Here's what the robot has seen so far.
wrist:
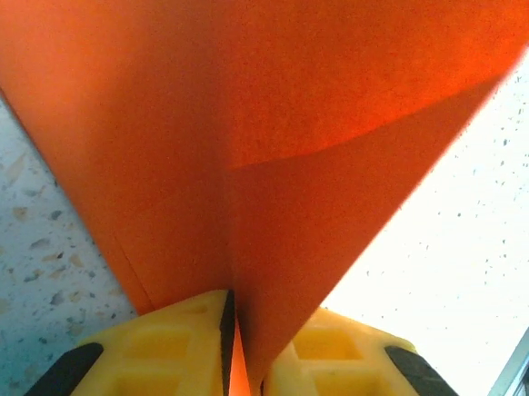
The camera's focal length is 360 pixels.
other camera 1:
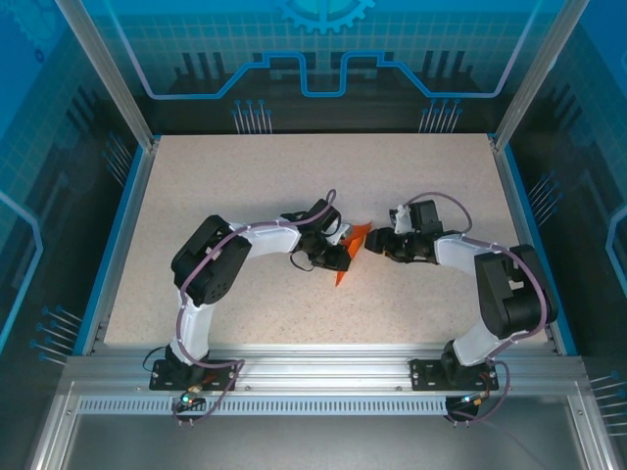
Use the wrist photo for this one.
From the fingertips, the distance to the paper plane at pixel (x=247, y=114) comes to 0.050 m.
